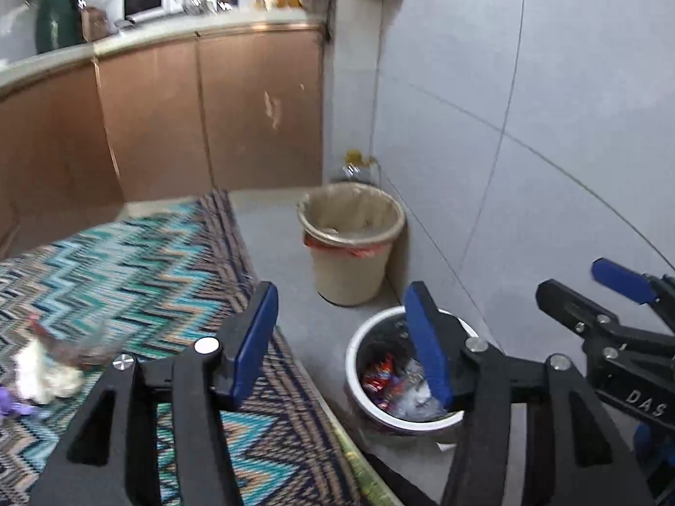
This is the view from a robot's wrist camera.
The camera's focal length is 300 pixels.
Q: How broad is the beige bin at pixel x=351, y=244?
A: About 23.8 centimeters.
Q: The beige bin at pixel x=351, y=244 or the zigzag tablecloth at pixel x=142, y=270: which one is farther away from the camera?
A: I think the beige bin.
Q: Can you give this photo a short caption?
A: Robot gripper facing a tiled corner
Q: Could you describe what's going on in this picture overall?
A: A black gripper with blue pads reaches into a room with grey tiled walls, beside a surface covered in a colourful zigzag cloth. Two bins stand on the floor near the wall, with a bottle behind the farther one. Brown panels topped by a pale counter curve along the back.
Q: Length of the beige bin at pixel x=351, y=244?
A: close to 35.6 centimeters
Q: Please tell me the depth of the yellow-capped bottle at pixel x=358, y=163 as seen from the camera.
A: Close to 91.4 centimeters.
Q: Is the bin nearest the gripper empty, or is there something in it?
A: It has some rubbish in it, including red and clear wrappers.
